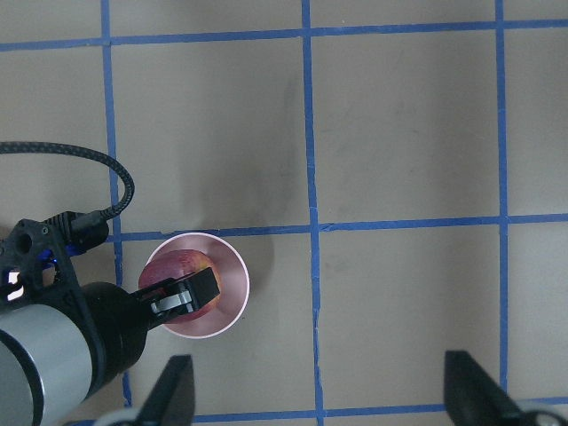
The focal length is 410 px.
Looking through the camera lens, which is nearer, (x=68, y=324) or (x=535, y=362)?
(x=68, y=324)

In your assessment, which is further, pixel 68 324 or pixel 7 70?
pixel 7 70

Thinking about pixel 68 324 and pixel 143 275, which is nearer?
pixel 68 324

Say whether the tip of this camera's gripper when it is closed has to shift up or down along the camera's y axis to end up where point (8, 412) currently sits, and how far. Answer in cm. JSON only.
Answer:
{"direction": "down", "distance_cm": 4.6}

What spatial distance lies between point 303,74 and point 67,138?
0.972 feet

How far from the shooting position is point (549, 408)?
0.525 m

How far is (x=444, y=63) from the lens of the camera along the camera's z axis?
49.9cm

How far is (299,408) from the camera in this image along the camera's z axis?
20.55 inches

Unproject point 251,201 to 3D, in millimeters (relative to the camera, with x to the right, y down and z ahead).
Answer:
(-41, -15, 507)

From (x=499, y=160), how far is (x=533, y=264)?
138 mm

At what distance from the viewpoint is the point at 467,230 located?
0.511 metres

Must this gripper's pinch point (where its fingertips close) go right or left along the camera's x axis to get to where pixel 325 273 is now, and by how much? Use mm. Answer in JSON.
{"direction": "right", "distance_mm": 38}

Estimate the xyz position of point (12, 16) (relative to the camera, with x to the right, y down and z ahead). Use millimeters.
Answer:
(-327, -238, 490)

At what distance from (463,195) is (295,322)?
0.262 meters

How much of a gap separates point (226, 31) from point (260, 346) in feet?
1.274

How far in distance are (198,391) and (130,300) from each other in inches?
10.41

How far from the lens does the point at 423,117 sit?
1.650 ft

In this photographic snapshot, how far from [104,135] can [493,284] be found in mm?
515

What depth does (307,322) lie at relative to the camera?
516mm

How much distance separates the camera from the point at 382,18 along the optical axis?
0.496 metres

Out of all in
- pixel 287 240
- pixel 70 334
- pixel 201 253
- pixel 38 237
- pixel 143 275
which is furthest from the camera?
pixel 287 240

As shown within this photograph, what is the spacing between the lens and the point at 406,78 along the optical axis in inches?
19.68

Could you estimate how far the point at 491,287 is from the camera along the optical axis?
51.6 cm

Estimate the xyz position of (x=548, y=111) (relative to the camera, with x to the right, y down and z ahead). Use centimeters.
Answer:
(32.4, -12.7, 50.4)

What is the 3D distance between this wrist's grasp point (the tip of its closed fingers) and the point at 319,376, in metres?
0.390

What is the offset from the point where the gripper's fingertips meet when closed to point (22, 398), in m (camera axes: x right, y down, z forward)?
(-0.149, 0.038, 0.053)

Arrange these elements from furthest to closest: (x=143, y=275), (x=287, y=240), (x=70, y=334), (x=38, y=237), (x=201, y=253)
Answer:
1. (x=287, y=240)
2. (x=201, y=253)
3. (x=143, y=275)
4. (x=38, y=237)
5. (x=70, y=334)
